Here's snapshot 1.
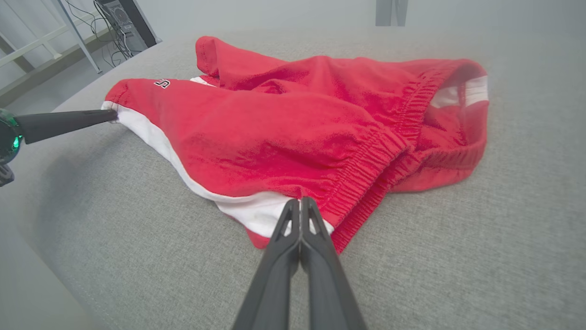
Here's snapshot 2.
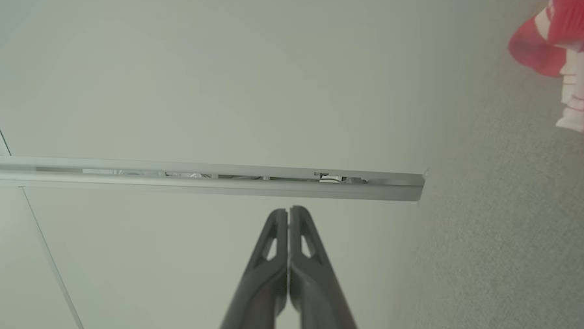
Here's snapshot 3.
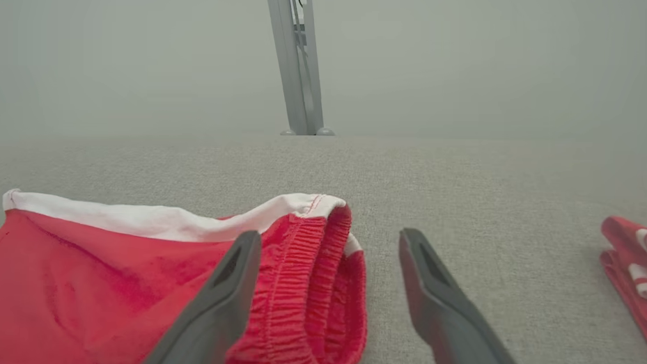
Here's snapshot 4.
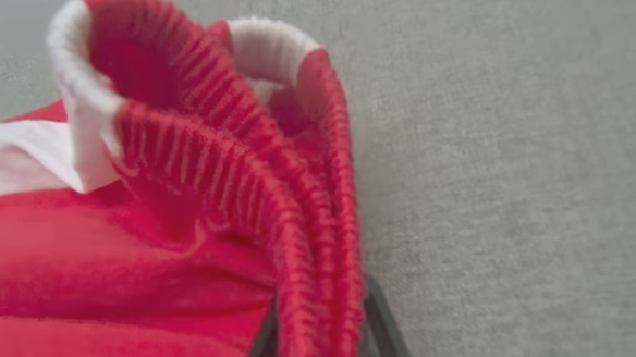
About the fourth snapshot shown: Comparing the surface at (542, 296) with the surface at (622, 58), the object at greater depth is the surface at (622, 58).
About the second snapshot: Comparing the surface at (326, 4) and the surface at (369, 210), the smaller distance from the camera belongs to the surface at (326, 4).
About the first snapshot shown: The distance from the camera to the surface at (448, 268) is 11.8 cm.
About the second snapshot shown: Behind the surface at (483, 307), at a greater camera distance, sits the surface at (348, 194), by 43.0 cm.
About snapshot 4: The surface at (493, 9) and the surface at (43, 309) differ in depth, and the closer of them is the surface at (43, 309).
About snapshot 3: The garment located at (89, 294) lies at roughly 19.2 cm from the camera.
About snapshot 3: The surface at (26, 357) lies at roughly 16.9 cm from the camera.
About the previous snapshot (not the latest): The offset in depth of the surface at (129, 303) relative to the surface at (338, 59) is -41.8 cm.
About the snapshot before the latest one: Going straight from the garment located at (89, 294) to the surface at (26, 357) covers 4.0 cm.
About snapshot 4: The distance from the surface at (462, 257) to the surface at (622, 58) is 6.5 cm.
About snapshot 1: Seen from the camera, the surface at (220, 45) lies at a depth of 24.6 cm.
